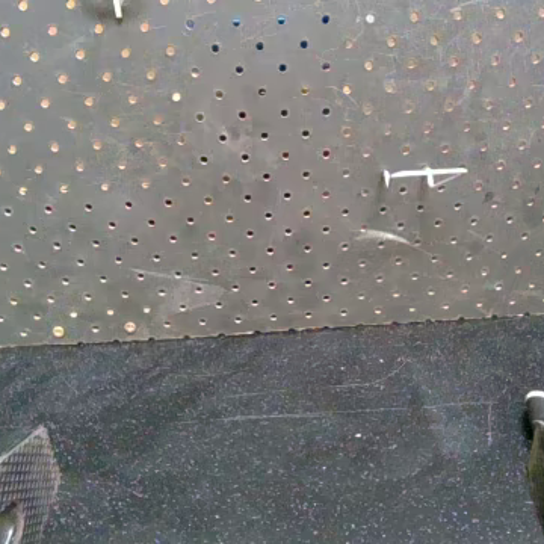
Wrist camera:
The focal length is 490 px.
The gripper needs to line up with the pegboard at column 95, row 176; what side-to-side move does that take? 13.1 cm left
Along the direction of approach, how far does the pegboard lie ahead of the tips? 22.5 cm
